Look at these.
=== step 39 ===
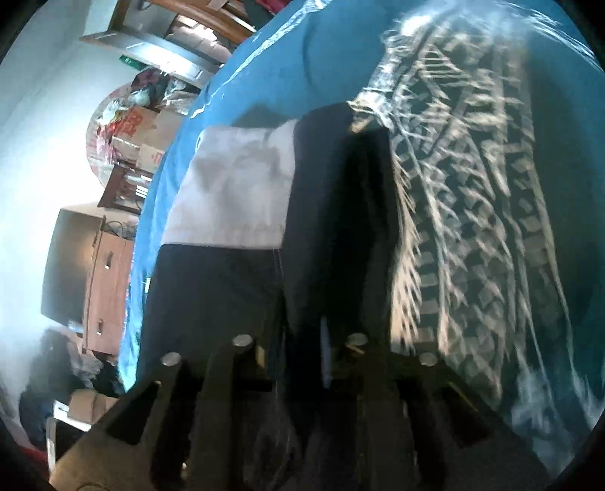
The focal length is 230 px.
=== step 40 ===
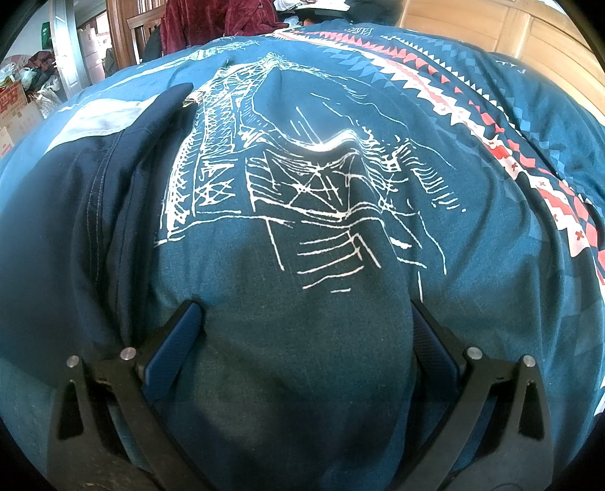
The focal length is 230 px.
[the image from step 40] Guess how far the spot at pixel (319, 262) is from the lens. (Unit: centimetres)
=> 10 centimeters
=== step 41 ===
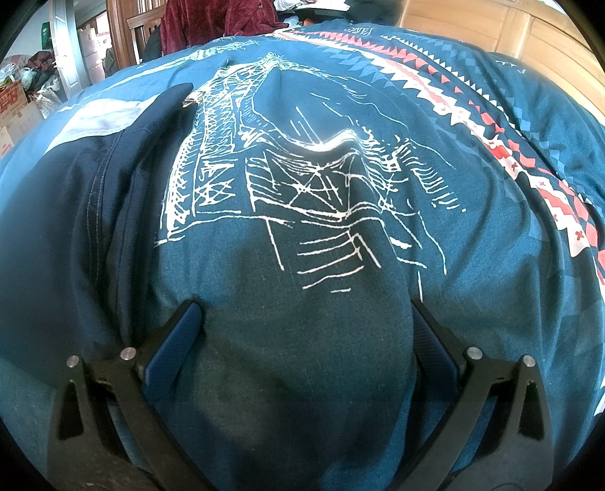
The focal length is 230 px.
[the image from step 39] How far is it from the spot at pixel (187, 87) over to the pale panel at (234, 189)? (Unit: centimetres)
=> 240 centimeters
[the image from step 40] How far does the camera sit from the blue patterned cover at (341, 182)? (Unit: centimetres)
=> 12 centimeters
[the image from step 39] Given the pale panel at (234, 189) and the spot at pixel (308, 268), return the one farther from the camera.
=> The pale panel at (234, 189)
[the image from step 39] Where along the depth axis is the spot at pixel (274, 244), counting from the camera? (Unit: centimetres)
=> 14 centimeters
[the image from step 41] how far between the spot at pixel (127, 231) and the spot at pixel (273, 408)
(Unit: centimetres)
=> 11 centimeters
